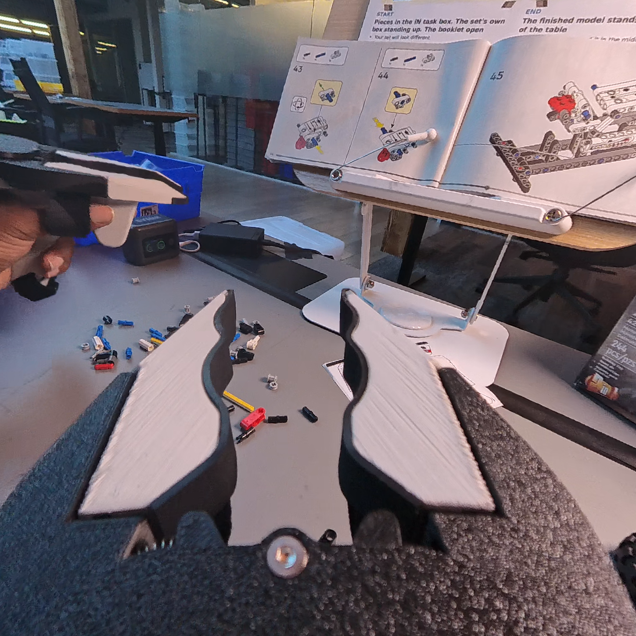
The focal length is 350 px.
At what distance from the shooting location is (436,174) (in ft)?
1.099

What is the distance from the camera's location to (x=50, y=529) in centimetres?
5.4

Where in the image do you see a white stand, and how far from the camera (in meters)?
(407, 318), 0.444 meters

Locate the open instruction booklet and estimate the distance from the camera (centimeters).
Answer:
[508,127], 31.1 centimeters

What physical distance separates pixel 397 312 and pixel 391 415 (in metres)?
0.382

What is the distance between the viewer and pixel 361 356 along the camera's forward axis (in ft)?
0.329

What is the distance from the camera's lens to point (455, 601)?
4.8 centimetres

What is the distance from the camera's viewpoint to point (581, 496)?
26.7 cm

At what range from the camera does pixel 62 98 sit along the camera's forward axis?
3314 millimetres

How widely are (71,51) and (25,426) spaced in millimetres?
6002

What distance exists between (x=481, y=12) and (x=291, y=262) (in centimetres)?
36.2

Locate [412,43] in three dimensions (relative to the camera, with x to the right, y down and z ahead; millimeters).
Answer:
(87, -257, 350)

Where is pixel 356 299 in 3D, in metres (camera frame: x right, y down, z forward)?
(0.013, -0.007, 0.128)

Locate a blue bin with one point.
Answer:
(187, 182)

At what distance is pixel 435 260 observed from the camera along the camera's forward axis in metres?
2.795

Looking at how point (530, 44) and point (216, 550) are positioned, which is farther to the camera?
point (530, 44)

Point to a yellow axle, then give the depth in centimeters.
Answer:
[238, 400], 29.3 centimeters

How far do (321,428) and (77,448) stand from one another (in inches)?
9.23

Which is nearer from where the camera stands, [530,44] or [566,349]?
[530,44]

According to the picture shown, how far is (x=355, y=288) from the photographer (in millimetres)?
518

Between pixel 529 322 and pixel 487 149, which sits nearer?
pixel 487 149
